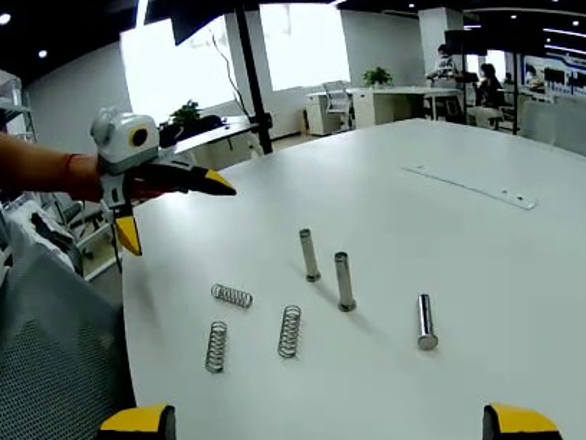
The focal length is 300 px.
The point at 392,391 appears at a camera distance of 18.5 cm.
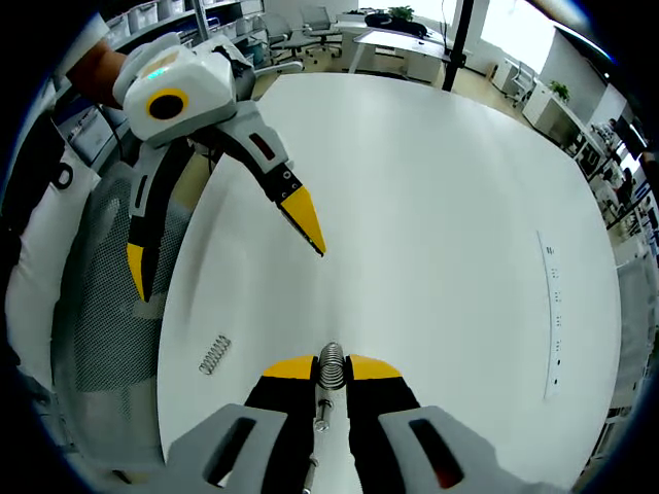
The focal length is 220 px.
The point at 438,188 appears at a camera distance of 28.0 cm.
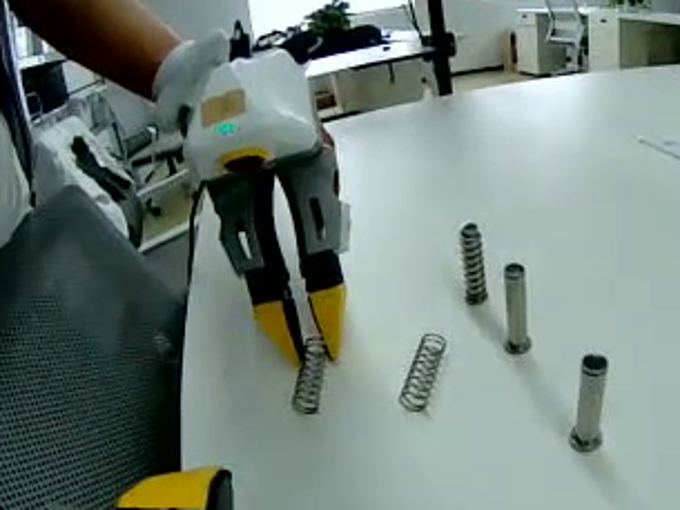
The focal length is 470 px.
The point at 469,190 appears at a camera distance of 48.6 cm.
